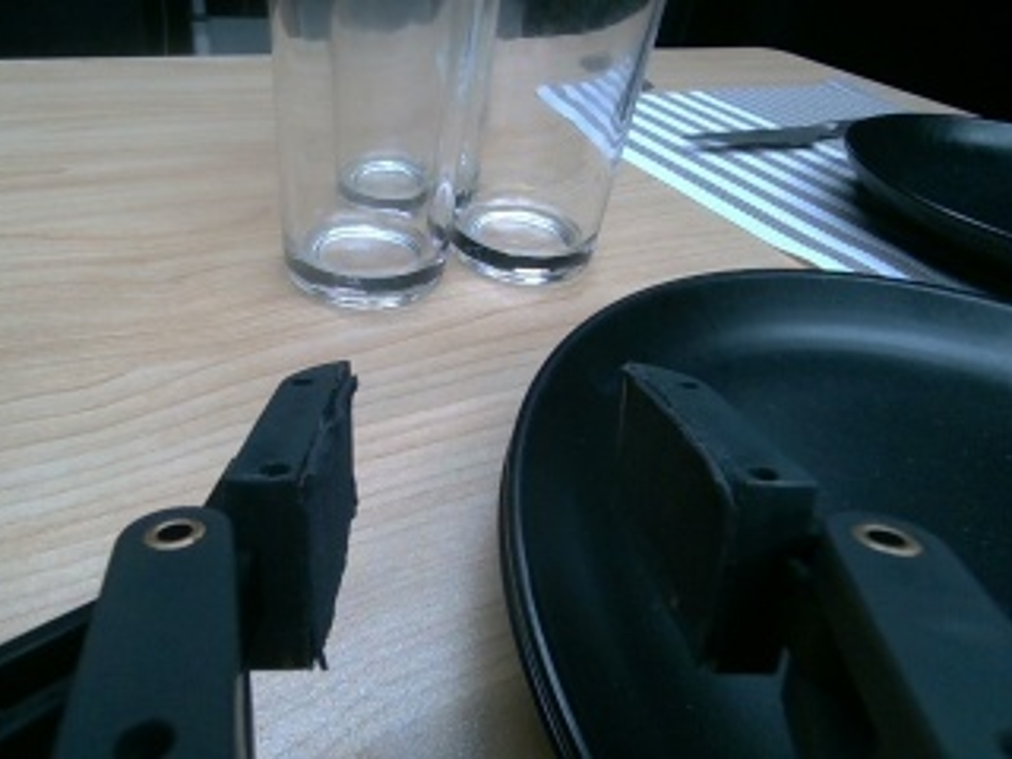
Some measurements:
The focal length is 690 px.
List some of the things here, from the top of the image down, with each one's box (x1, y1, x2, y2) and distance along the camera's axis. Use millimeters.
1. clear drinking glass: [269, 0, 481, 307], 186 mm
2. clear drinking glass: [452, 0, 664, 285], 213 mm
3. striped placemat: [541, 79, 958, 285], 339 mm
4. silver fork: [686, 120, 854, 149], 419 mm

